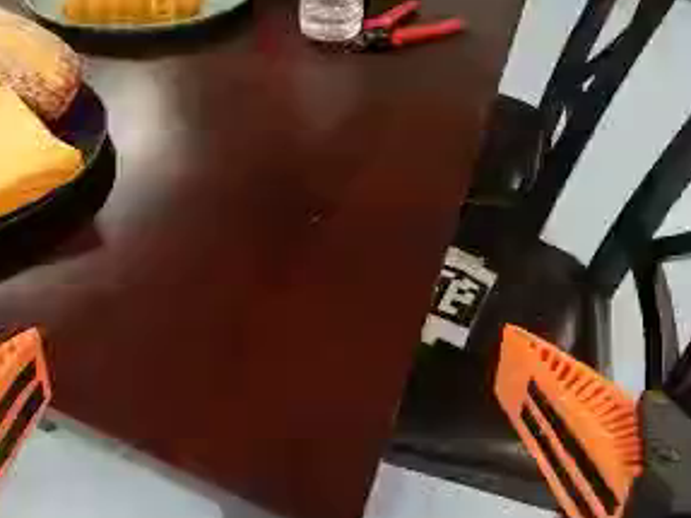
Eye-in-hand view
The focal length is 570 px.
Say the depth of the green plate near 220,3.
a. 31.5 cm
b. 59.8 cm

b. 59.8 cm

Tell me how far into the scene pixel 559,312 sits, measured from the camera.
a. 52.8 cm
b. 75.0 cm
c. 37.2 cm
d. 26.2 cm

b. 75.0 cm

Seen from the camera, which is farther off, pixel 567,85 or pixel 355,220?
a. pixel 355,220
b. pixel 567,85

b. pixel 567,85

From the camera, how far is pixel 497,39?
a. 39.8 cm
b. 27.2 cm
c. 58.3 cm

c. 58.3 cm

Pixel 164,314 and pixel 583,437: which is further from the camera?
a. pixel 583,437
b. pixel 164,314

b. pixel 164,314

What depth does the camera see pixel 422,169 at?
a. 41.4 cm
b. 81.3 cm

a. 41.4 cm

